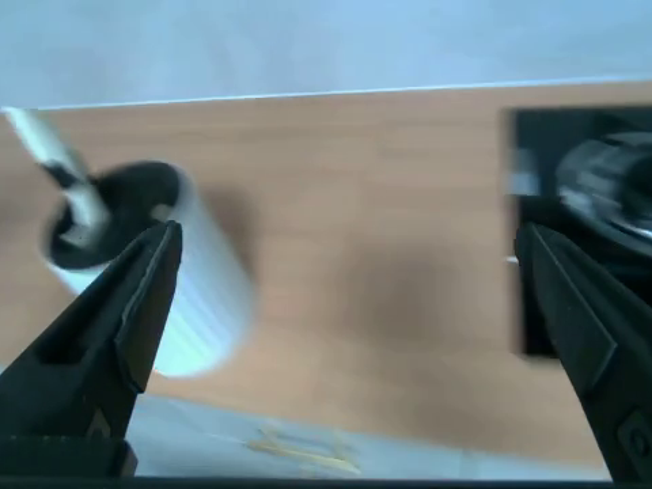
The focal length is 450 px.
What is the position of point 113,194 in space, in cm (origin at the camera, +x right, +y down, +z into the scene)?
(-21.5, -5.0, 44.3)

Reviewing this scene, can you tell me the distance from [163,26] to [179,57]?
63 millimetres

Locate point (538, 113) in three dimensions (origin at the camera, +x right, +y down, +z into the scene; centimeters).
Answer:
(34.6, -21.4, 72.5)

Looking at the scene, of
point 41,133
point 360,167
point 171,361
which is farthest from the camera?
point 360,167

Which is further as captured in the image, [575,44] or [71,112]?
[71,112]

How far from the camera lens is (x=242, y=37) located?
81.2 cm

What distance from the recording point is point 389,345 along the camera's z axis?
0.517 m

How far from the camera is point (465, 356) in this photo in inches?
19.50

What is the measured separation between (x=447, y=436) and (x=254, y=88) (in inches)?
28.78

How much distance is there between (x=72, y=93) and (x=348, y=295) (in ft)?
2.749

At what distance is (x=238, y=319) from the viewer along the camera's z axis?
541 mm

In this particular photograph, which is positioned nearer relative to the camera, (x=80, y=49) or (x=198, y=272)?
(x=198, y=272)

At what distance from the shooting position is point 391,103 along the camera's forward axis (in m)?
0.809

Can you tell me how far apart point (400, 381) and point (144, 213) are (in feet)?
1.045

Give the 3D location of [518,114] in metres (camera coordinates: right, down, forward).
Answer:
(0.316, -0.214, 0.731)

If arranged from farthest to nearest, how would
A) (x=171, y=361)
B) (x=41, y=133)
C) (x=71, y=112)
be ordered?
1. (x=71, y=112)
2. (x=171, y=361)
3. (x=41, y=133)

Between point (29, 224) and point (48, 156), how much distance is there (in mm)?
507

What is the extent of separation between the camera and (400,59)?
794 mm

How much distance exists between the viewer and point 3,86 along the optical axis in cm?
101.0

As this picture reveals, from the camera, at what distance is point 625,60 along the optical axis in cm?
73.6

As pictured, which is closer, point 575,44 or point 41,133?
point 41,133

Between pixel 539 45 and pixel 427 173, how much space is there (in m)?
0.304

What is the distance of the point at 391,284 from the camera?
56.8cm
